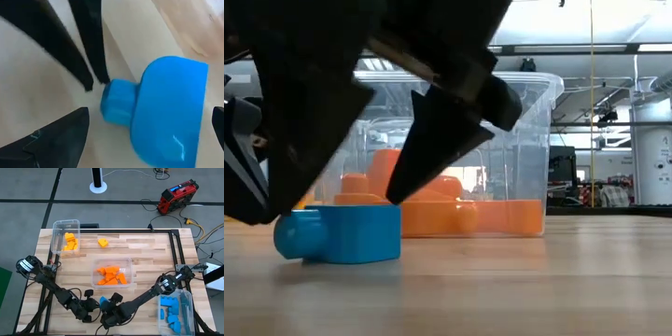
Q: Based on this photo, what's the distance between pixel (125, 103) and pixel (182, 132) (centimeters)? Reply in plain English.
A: Just about 3.3 centimeters.
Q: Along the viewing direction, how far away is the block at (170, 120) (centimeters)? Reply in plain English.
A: About 8.8 centimeters from the camera.
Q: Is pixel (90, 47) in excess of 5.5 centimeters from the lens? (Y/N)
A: Y
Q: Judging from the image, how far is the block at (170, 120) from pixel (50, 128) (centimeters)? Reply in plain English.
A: Close to 5.5 centimeters.
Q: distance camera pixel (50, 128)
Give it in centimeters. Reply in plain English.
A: Roughly 7.9 centimeters from the viewpoint.
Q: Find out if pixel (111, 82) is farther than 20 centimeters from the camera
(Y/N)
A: N
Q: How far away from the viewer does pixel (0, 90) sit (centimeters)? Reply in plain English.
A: Approximately 13.5 centimeters.
